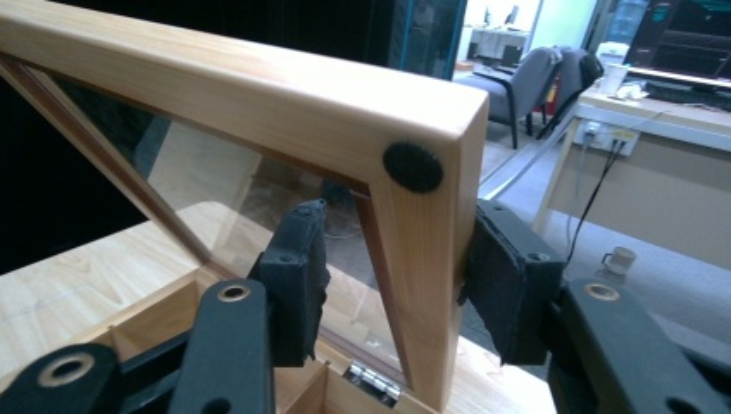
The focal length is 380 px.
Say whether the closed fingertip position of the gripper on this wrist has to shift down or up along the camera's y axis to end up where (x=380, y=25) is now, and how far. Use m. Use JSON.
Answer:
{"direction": "up", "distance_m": 0.605}

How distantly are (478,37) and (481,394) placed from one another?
14.710 ft

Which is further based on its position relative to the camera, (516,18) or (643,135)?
(516,18)

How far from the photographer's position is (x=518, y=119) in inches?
114.19

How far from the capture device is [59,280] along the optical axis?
1.289 feet

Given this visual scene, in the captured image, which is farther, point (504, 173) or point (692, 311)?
point (504, 173)

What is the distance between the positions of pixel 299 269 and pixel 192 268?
0.408 m

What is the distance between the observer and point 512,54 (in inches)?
154.16

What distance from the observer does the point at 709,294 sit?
1.583 meters

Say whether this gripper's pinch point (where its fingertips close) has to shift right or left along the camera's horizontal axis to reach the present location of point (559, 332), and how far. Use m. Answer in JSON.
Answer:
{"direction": "right", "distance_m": 0.029}

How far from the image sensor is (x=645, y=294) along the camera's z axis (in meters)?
1.539

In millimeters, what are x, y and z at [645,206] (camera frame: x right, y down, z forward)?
(916, -1, 1213)

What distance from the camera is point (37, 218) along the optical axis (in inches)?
35.13

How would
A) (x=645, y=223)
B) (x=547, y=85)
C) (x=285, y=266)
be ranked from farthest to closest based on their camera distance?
(x=547, y=85), (x=645, y=223), (x=285, y=266)

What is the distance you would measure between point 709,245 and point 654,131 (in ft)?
1.351

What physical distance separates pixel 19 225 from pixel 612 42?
3.764 m

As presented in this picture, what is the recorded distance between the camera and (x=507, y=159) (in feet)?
8.559

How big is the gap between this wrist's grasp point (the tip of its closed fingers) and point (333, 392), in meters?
0.191

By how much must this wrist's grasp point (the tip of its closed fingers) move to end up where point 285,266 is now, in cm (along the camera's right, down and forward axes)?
(-2.4, 0.5, -4.0)

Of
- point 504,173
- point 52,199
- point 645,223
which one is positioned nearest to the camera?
point 52,199

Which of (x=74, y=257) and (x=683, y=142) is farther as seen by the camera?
(x=683, y=142)

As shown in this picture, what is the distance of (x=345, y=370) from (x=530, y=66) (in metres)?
3.015

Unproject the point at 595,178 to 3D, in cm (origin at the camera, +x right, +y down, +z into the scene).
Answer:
(77.9, -9.5, 125.7)

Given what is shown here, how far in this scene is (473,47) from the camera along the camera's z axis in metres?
4.239

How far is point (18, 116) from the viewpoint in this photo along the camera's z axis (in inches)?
31.70

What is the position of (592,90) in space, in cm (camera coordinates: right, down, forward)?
(77.3, -39.4, 126.4)

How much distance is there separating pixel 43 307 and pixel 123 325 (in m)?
0.166
